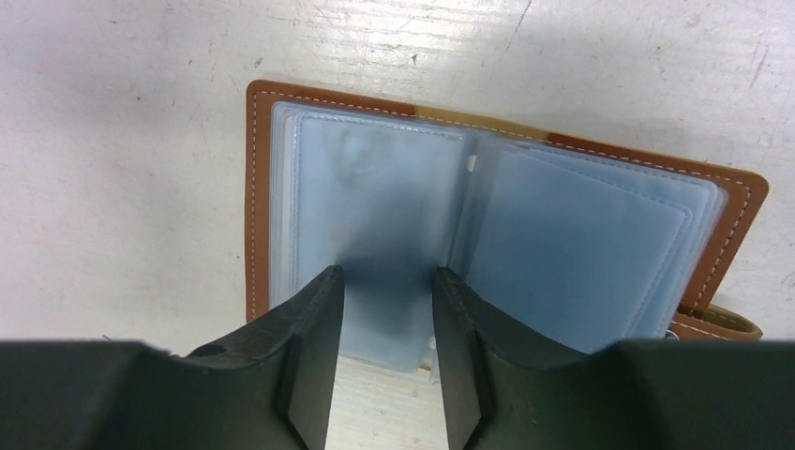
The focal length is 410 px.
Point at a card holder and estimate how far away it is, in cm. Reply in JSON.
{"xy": [580, 230], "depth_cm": 12.7}
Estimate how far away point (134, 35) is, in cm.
14.5
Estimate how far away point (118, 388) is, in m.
0.032
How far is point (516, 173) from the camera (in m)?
0.130
